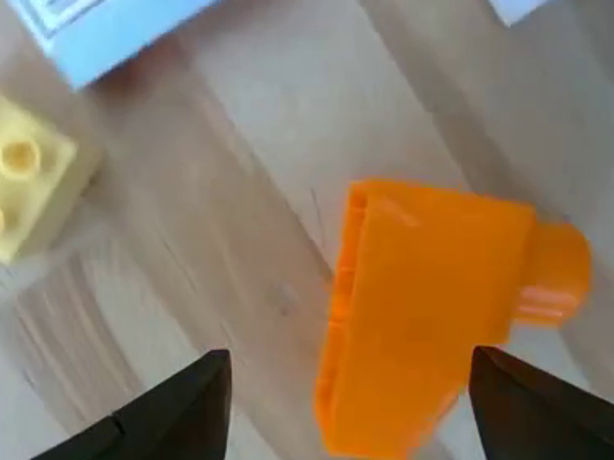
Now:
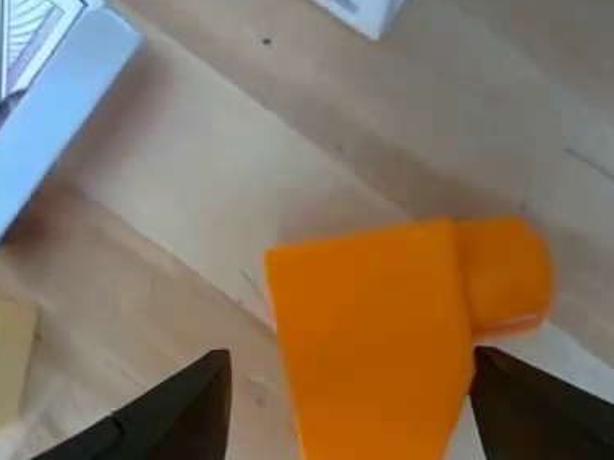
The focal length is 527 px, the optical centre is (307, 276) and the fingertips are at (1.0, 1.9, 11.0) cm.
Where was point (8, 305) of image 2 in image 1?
[83, 139]
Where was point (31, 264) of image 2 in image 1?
[117, 109]
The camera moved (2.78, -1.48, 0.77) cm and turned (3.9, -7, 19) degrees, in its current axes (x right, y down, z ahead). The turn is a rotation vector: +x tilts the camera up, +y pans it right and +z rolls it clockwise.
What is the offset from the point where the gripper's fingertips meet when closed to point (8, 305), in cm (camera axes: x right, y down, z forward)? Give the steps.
Same point in image 1: (83, 139)
Lens distortion: small
With the camera's turn undone = (83, 139) rotated by (-3.9, 7, -19) degrees = (132, 247)
Disparity in x = 132 − 8 = 124 px
Pixels from centre = 132 − 307 = -175 px
Depth = (focal length × move right − pixels from centre × move ahead) ÷ disparity = (527 × 2.78 − (-175) × 0.77) ÷ 124 = (1465.06 − (-134.75)) ÷ 124 = 1599.81 ÷ 124 = 12.9 cm
Right of the camera = (x − centre x) × depth ÷ focal length = (8 − 307) × 12.9 ÷ 527 = -7.3 cm
Down from the camera = (y − centre y) × depth ÷ focal length = (305 − 276) × 12.9 ÷ 527 = 0.7 cm
Offset = (right, down, depth) − fingertips = (-7.3, 0.7, 12.9) − (1.0, 1.9, 11.0) = (-8.3, -1.2, 1.9) cm
Is that point where the fingertips would close? no
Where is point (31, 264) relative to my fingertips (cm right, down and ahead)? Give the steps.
Same point in image 1: (117, 109)
Lens distortion: small
With the camera's turn undone = (117, 109) rotated by (-3.9, 7, -19) degrees = (153, 209)
Disparity in x = 153 − 31 = 122 px
Pixels from centre = 153 − 307 = -154 px
Depth = (focal length × move right − pixels from centre × move ahead) ÷ disparity = (527 × 2.78 − (-154) × 0.77) ÷ 122 = (1465.06 − (-118.58)) ÷ 122 = 1583.64 ÷ 122 = 13.0 cm
Right of the camera = (x − centre x) × depth ÷ focal length = (31 − 307) × 13.0 ÷ 527 = -6.8 cm
Down from the camera = (y − centre y) × depth ÷ focal length = (264 − 276) × 13.0 ÷ 527 = -0.3 cm
Offset = (right, down, depth) − fingertips = (-6.8, -0.3, 13.0) − (1.0, 1.9, 11.0) = (-7.8, -2.2, 2.0) cm
Is that point where the fingertips would close? no
